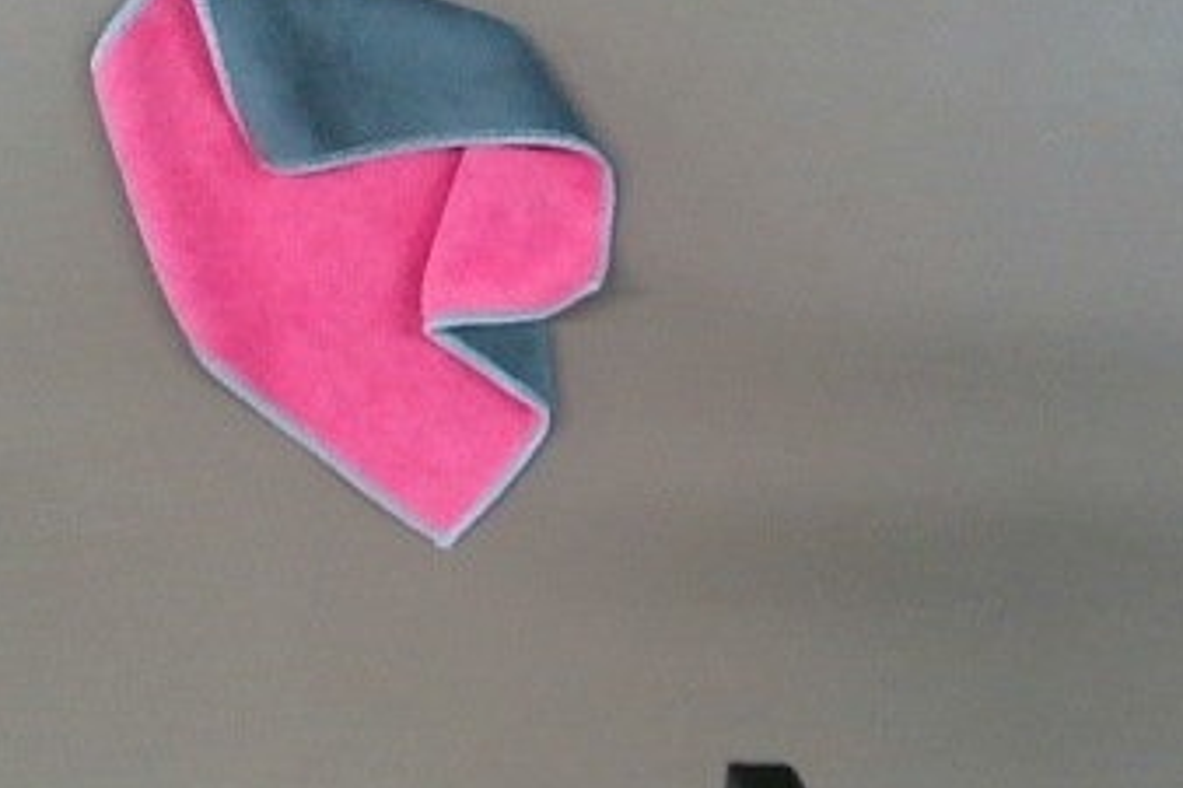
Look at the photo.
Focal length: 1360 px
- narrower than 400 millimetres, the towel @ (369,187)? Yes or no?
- yes
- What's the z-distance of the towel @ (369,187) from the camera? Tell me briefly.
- Depth: 556 millimetres.
